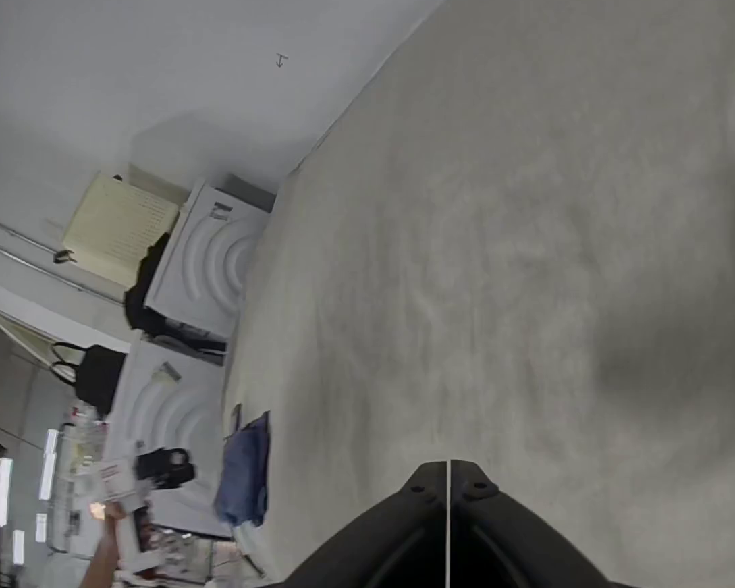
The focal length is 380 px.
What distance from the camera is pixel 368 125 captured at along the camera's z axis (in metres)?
0.772

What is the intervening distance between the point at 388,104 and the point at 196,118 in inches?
39.87

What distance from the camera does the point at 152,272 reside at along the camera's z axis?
50.45 inches

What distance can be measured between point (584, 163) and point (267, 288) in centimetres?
88.0

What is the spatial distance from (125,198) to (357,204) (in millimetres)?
1405

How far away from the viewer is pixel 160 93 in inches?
48.98

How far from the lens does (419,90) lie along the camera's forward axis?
0.597m

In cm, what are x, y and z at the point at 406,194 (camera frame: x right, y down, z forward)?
(4.6, -12.3, 46.3)

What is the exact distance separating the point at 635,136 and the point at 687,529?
9.46 inches

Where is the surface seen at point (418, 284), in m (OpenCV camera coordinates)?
(0.049, -0.009, 0.368)

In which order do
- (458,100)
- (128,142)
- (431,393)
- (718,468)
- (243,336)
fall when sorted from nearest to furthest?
(718,468), (431,393), (458,100), (243,336), (128,142)

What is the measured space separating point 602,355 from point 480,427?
99 millimetres

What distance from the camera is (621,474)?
14.9 centimetres

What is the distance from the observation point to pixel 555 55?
0.303 m

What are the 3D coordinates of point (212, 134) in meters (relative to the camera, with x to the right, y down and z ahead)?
(-0.648, -0.631, 1.413)

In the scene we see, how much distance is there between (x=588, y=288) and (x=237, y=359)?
1.039 m

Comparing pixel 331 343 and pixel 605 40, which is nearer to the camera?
pixel 605 40

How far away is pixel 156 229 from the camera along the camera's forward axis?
152.1 centimetres

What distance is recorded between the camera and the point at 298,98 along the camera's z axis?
3.949 ft

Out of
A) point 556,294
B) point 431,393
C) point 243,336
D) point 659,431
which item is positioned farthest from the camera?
point 243,336

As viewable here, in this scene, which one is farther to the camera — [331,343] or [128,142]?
[128,142]

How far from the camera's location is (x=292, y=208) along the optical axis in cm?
110.8

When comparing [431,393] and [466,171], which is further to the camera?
[466,171]
